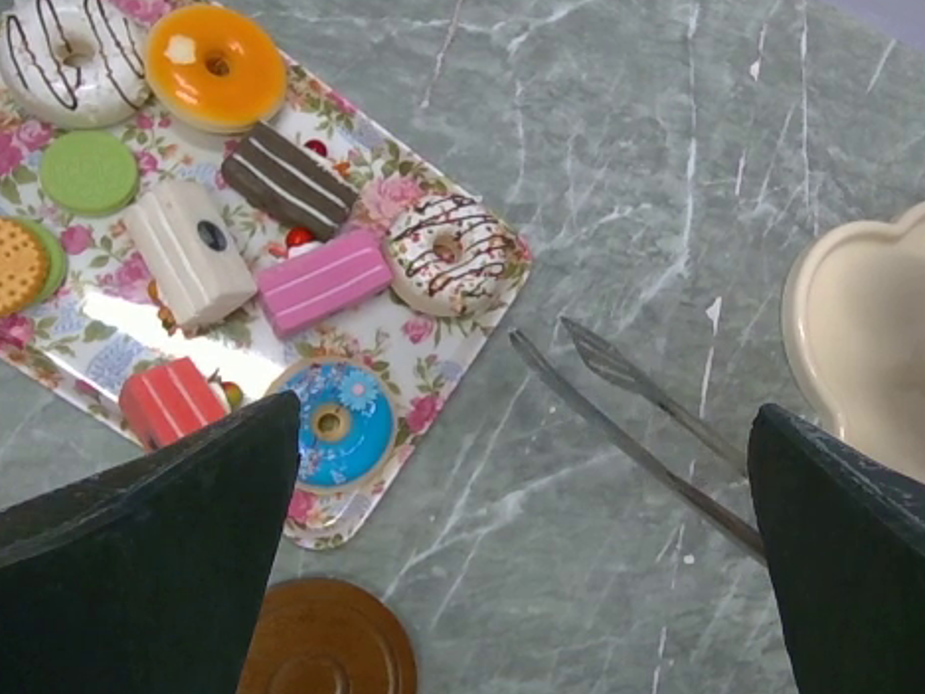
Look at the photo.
Q1. Which edge of the image, left or right, should be trimmed inward to remove the orange doughnut at <214, 66> while keeping the white doughnut at <70, 52>?
A1. right

Q2. Which way do you tap the orange doughnut at <214, 66>, left or right in this view, to close the gap between it and the white doughnut at <70, 52>?
A2. left

